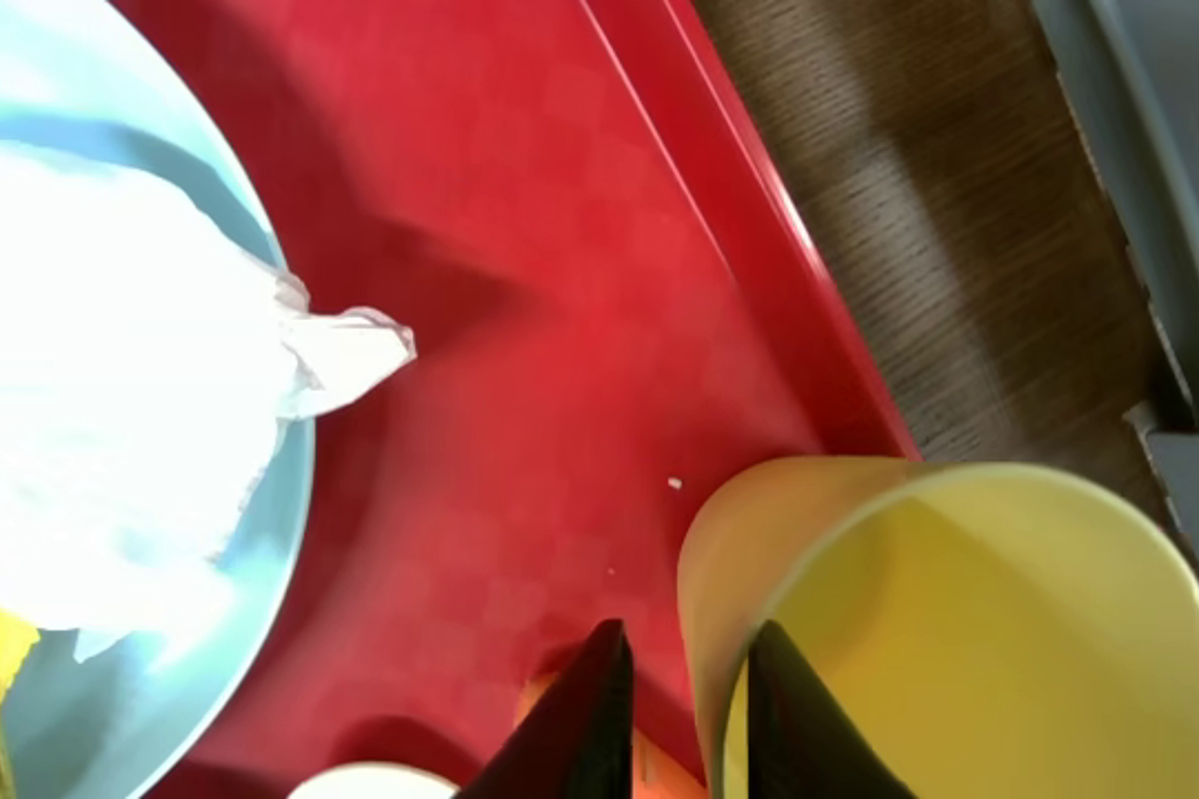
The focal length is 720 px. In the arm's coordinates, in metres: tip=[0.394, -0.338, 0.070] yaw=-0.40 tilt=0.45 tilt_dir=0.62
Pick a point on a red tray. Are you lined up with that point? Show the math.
Red tray: pixel (505, 156)
Going straight down, the gripper lands at: (611, 521)
Error right in the picture ≈ -0.025 m
Error up in the picture ≈ 0.082 m
Picture right, in the arm's axes = (cos(yaw), sin(yaw)) = (cos(-0.40), sin(-0.40)) = (0.921, -0.389)
Picture up, in the arm's axes = (-sin(yaw), cos(yaw)) = (0.389, 0.921)
Move = error right * picture right + error up * picture up = -0.025 * (0.921, -0.389) + 0.082 * (0.389, 0.921) = (0.009, 0.085) m
New position = tip + move = (0.394, -0.338) + (0.009, 0.085) = (0.403, -0.253) m
Distance to move = sqrt(0.009^2 + 0.085^2) = 0.085 m
Lined up (within 0.02 m)? 0.085 >= 0.02, so no
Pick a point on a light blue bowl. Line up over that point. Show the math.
Light blue bowl: pixel (85, 92)
Going straight down, the gripper lands at: (611, 521)
Error right in the picture ≈ -0.093 m
Error up in the picture ≈ 0.083 m
Picture right, in the arm's axes = (cos(yaw), sin(yaw)) = (cos(-0.40), sin(-0.40)) = (0.921, -0.389)
Picture up, in the arm's axes = (-sin(yaw), cos(yaw)) = (0.389, 0.921)
Move = error right * picture right + error up * picture up = -0.093 * (0.921, -0.389) + 0.083 * (0.389, 0.921) = (-0.053, 0.113) m
New position = tip + move = (0.394, -0.338) + (-0.053, 0.113) = (0.341, -0.225) m
Distance to move = sqrt((-0.053)^2 + 0.113^2) = 0.125 m
Lined up to begin with (within 0.02 m)? 0.125 >= 0.02, so no
